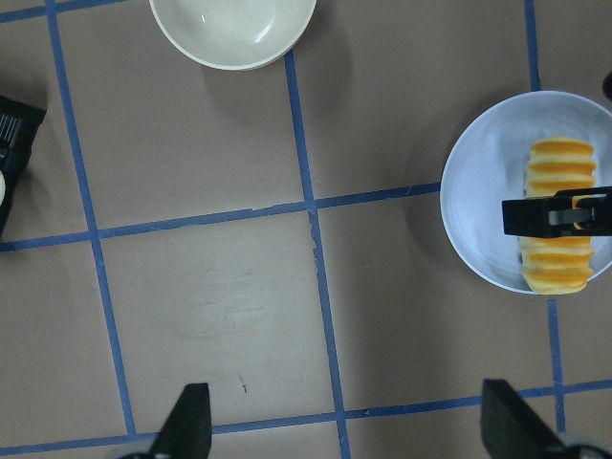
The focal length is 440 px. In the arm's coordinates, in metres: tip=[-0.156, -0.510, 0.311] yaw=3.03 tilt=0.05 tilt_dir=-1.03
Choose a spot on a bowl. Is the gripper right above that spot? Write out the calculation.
Bowl: at (224, 33)
Where the gripper would land: (332, 263)
Gap right in the image ≈ -0.105 m
Gap up in the image ≈ 0.236 m
Image right, in the arm's axes = (cos(yaw), sin(yaw)) = (cos(3.03), sin(3.03)) = (-0.994, 0.111)
Image up, in the arm's axes = (-sin(yaw), cos(yaw)) = (-0.111, -0.994)
Move = gap right * image right + gap up * image up = -0.105 * (-0.994, 0.111) + 0.236 * (-0.111, -0.994) = (0.078, -0.246) m
Goal = tip + move = (-0.156, -0.510) + (0.078, -0.246) = (-0.078, -0.756) m
Distance to move = sqrt(0.078^2 + (-0.246)^2) = 0.258 m
Lined up (within 0.02 m)? 0.258 >= 0.02, so no
